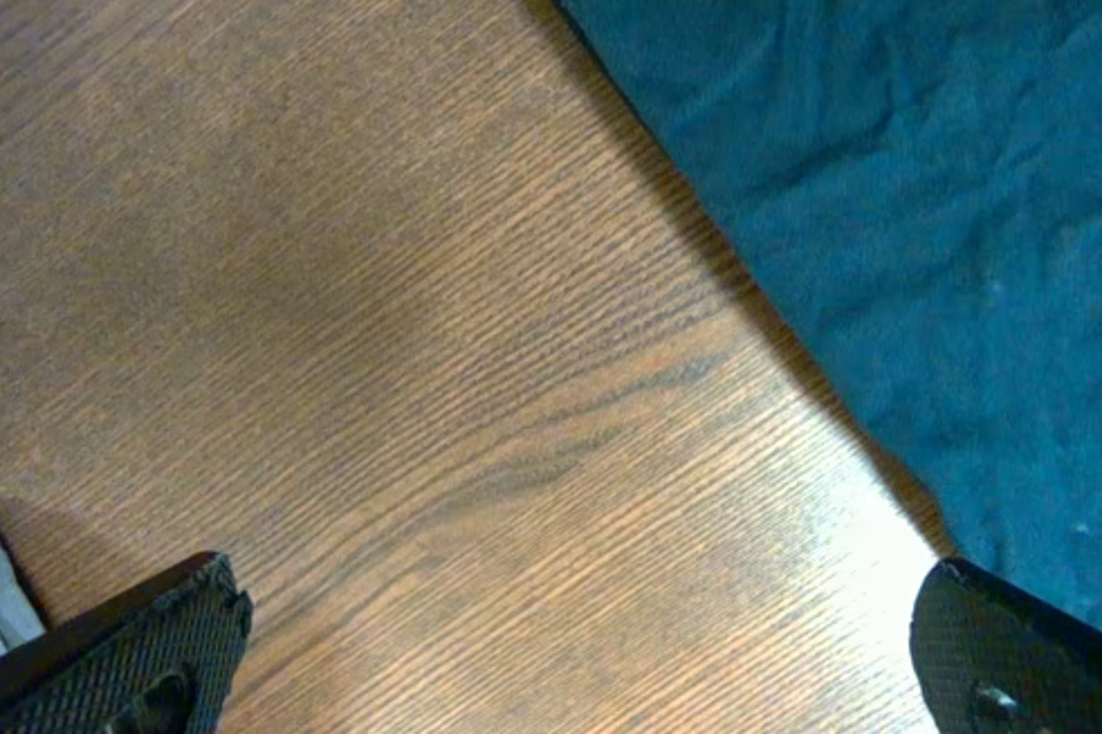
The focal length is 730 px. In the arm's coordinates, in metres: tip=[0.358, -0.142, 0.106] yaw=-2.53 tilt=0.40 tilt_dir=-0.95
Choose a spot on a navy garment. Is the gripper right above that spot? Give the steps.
Navy garment: pixel (970, 113)
Where the gripper would land: (580, 435)
Offset right in the picture ≈ 0.100 m
Offset up in the picture ≈ 0.087 m
Picture right, in the arm's axes = (cos(yaw), sin(yaw)) = (cos(-2.53), sin(-2.53)) = (-0.819, -0.574)
Picture up, in the arm's axes = (-sin(yaw), cos(yaw)) = (0.574, -0.819)
Move = offset right · picture right + offset up · picture up = 0.100 · (-0.819, -0.574) + 0.087 · (0.574, -0.819) = (-0.032, -0.129) m
Target = tip + move = (0.358, -0.142) + (-0.032, -0.129) = (0.326, -0.271) m
Length of the move = √((-0.032)² + (-0.129)²) = 0.133 m
Lined up (within 0.02 m)? 0.133 ≥ 0.02, so no
